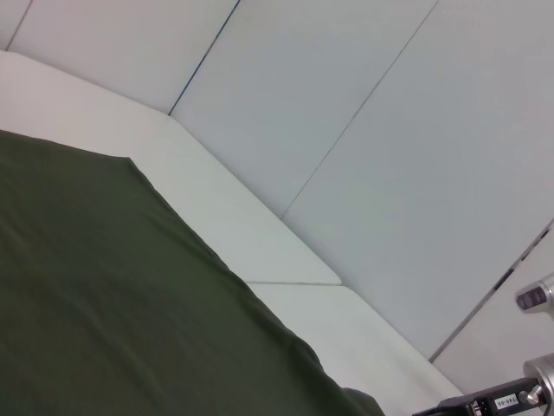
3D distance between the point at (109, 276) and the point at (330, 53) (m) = 0.688
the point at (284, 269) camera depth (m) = 0.811
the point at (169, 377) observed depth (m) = 0.418
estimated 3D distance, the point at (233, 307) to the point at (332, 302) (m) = 0.281
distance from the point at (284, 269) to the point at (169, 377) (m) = 0.408
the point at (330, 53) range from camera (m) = 1.011
